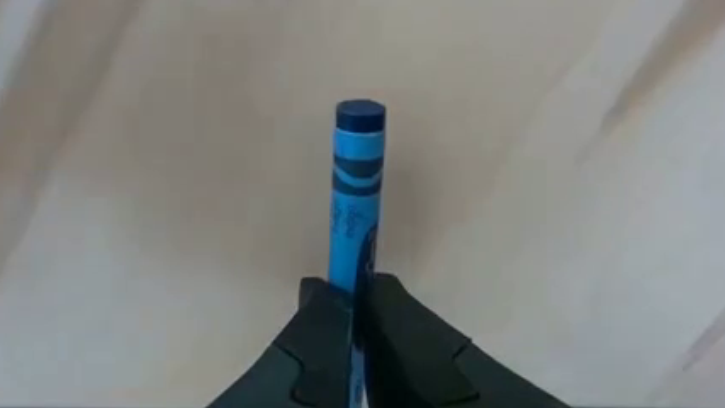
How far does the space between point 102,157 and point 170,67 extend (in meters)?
0.020

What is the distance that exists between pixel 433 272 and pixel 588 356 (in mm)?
56

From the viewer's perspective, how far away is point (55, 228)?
0.094 meters

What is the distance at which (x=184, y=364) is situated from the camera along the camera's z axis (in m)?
0.113

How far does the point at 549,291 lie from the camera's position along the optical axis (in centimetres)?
13.7

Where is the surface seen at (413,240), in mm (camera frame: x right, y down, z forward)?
(11, 8, 120)

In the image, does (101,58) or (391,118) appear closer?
(101,58)

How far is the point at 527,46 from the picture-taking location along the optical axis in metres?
0.112

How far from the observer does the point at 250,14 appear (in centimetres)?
9.3

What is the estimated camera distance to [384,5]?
10.0 cm

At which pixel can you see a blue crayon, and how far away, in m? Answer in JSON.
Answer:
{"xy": [355, 204], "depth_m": 0.092}

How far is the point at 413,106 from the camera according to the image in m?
0.109

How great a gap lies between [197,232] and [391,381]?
0.159ft

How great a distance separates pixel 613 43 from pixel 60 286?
12.0cm

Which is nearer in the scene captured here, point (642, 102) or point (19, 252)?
point (19, 252)

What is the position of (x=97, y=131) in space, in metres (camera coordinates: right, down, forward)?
(-0.046, -0.012, 0.091)

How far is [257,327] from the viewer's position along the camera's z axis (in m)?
0.115
